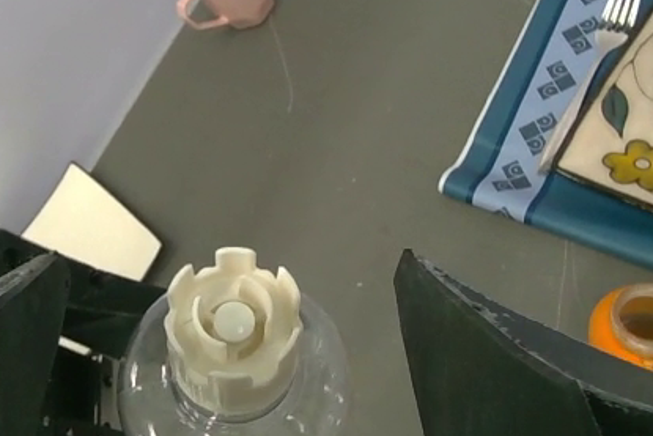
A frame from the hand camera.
Q1. If a tracker's offset is estimated x minus true x (rightward positive), and it put the estimate on the white cap at (x=235, y=326) when the truth was the short orange bottle at (x=644, y=323), is the offset negative or positive?
A1. Negative

Q2. With focus locked on the white cap at (x=235, y=326), does the short orange bottle at (x=644, y=323) sit in front of the focus or behind the focus?
A2. Behind the focus

Q3. Which would a vertical shutter slit moving right-to-left across the frame expose first, the white cap at (x=235, y=326) or the short orange bottle at (x=644, y=323)?
A3. The short orange bottle

